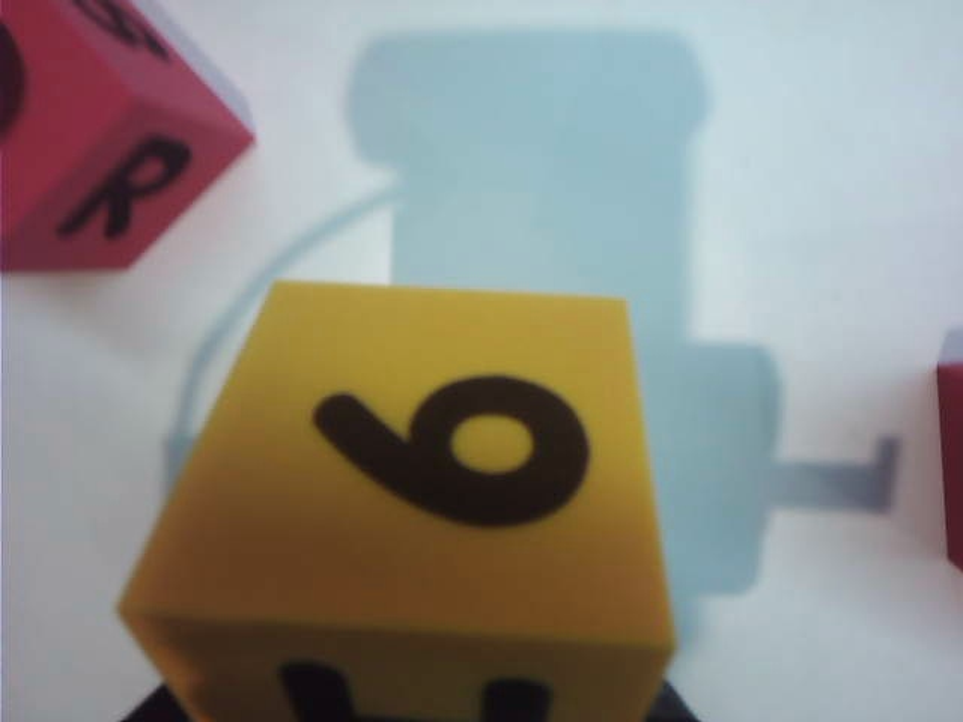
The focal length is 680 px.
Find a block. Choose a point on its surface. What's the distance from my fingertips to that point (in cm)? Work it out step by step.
Where the fingertips would meet: at (426, 624), depth ≈ 9.6 cm
Block: at (410, 515), depth ≈ 6.6 cm
Ahead = object depth - fingertip depth = 6.6 - 9.6 = -3.0 cm
Right of the fingertips ≈ 0.1 cm
Down from the fingertips ≈ -2.2 cm
Total distance = sqrt(ahead^2 + right^2 + down^2) = sqrt((-3.0)^2 + 0.1^2 + (-2.2)^2) = 3.7 cm
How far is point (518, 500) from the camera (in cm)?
6.7
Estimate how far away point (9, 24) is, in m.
0.12
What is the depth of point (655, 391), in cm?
16.9
